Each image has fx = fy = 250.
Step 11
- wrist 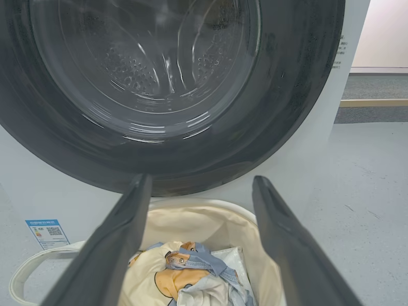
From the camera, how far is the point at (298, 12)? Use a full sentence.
The z-distance from the camera to the point at (298, 12) is 12.0 inches.

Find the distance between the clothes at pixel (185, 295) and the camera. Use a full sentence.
The clothes at pixel (185, 295) are at a depth of 14.7 inches.

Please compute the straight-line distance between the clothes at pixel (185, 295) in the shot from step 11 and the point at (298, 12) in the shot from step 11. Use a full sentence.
From the clothes at pixel (185, 295) in the shot from step 11 to the point at (298, 12) in the shot from step 11 it is 16.2 inches.

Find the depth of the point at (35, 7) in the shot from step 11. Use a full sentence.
Measured from the camera, the point at (35, 7) in the shot from step 11 is 12.8 inches away.

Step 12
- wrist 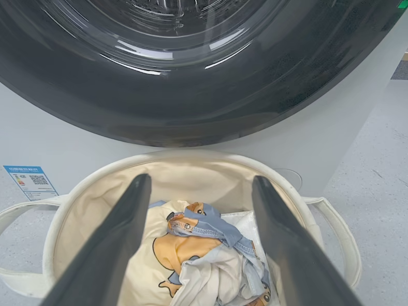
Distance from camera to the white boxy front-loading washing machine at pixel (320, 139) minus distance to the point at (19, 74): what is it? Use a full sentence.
From the camera, the white boxy front-loading washing machine at pixel (320, 139) is more distant than the point at (19, 74) by 5.2 inches.

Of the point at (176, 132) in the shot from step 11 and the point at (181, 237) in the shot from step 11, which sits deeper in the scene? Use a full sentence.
Comparing the point at (176, 132) in the shot from step 11 with the point at (181, 237) in the shot from step 11, the object at greater depth is the point at (181, 237) in the shot from step 11.

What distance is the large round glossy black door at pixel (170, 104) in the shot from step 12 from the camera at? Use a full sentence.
The distance from the camera to the large round glossy black door at pixel (170, 104) in the shot from step 12 is 12.5 inches.

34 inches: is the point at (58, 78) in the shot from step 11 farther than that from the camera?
nope

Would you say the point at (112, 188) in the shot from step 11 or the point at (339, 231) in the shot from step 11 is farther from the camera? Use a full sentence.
Of the two, the point at (112, 188) in the shot from step 11 and the point at (339, 231) in the shot from step 11, the farther is the point at (339, 231) in the shot from step 11.

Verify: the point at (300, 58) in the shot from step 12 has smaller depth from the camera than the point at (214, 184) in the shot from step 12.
yep

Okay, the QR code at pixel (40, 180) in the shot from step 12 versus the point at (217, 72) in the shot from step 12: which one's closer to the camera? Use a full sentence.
Comparing the QR code at pixel (40, 180) in the shot from step 12 and the point at (217, 72) in the shot from step 12, the smaller distance from the camera belongs to the point at (217, 72) in the shot from step 12.

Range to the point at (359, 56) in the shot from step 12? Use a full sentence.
The point at (359, 56) in the shot from step 12 has a depth from the camera of 10.3 inches.

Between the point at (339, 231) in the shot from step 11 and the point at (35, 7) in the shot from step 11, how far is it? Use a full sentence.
distance from the point at (35, 7) in the shot from step 11 to the point at (339, 231) in the shot from step 11 is roughly 30.9 inches

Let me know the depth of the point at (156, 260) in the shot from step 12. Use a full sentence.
The depth of the point at (156, 260) in the shot from step 12 is 12.2 inches.

